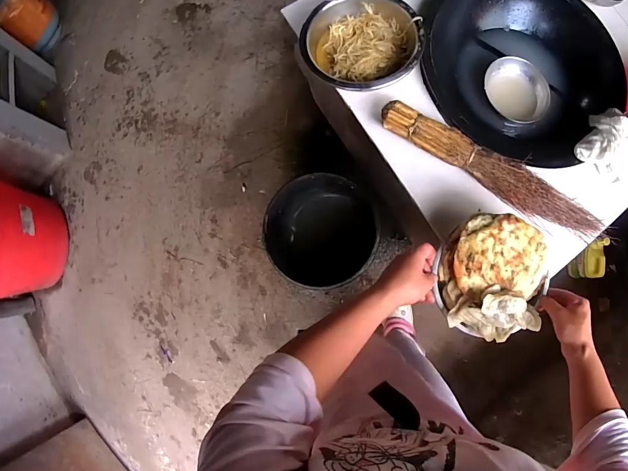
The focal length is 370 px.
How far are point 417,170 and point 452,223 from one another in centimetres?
10.2

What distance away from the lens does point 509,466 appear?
0.766 ft

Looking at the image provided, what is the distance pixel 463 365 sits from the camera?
3.962ft

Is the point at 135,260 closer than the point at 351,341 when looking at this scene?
No

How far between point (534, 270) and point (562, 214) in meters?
0.135

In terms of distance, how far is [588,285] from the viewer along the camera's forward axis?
3.911 ft

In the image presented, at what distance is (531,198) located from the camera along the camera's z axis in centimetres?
50.2

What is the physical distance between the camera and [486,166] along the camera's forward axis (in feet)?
1.671

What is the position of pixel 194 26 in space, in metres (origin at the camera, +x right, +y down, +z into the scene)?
(-0.583, -0.884, 1.399)

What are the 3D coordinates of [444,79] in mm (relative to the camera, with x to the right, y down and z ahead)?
(210, -268, 564)

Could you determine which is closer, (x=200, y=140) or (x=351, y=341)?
(x=351, y=341)

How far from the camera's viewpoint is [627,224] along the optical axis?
3.561 ft

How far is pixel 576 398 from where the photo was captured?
0.354 metres

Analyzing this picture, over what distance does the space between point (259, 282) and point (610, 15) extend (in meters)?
1.325

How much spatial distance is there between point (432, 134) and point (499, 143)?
0.767 ft

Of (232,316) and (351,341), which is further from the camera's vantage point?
(232,316)

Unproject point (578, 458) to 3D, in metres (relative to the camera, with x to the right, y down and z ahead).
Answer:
(0.285, 0.272, 0.294)

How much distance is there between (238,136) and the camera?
1367 millimetres

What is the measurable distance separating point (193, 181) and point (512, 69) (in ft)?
3.826

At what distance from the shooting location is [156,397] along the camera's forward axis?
1.383 m

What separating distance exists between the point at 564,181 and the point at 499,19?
0.374 m
